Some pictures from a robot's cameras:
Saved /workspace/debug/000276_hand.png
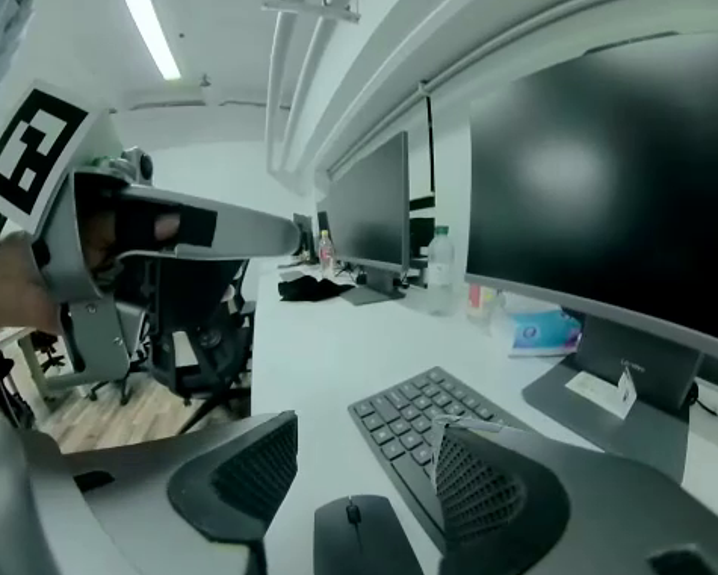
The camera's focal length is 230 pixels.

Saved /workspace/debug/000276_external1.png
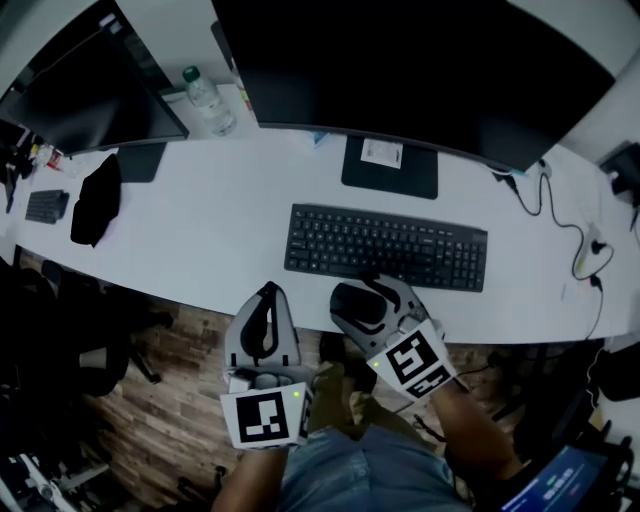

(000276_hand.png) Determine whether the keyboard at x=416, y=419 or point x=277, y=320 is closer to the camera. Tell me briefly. The nearer one is the keyboard at x=416, y=419.
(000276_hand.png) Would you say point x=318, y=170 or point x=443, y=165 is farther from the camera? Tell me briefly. Point x=318, y=170 is further.
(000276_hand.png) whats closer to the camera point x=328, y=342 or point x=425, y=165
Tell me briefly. The closer one is point x=328, y=342.
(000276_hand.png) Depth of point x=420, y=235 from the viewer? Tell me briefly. It's about 1172 millimetres away.
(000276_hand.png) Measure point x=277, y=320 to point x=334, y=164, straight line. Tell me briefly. I get 2137 millimetres.
